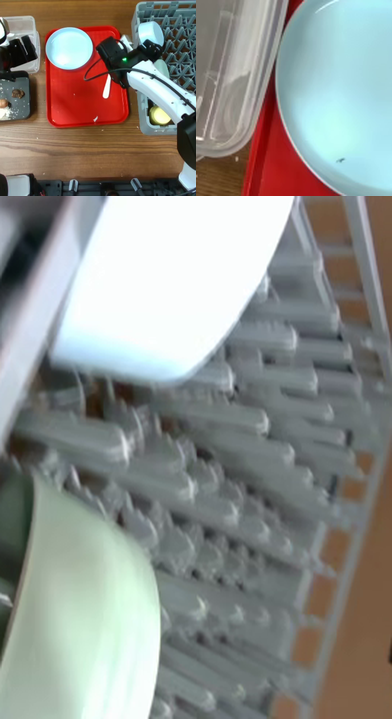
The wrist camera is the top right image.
[request] Tell me how far into the scene the plate near column 381, row 85 sits, measured from the camera.
[reply] 356 millimetres.
[request] checking depth order, pixel column 254, row 106 or pixel column 292, row 156 nearer the camera?
[reply] Pixel column 254, row 106.
[request] Guess how far pixel column 331, row 131 is from the lens.
[reply] 335 millimetres.
